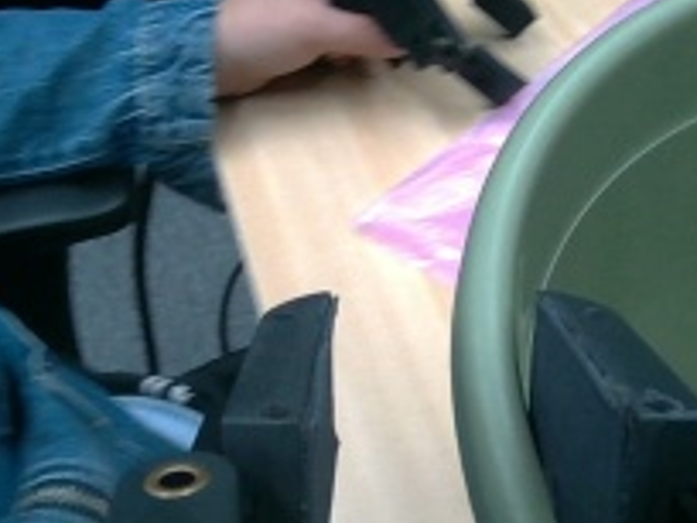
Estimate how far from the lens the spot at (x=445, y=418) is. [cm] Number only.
32
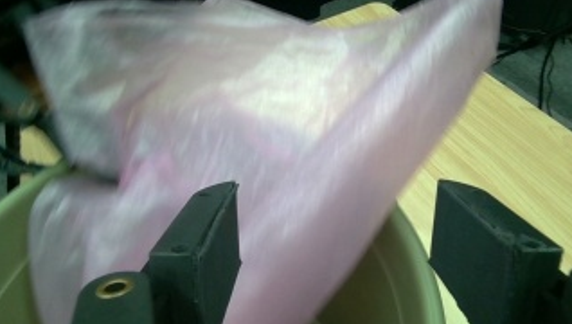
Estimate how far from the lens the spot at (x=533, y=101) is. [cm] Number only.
139
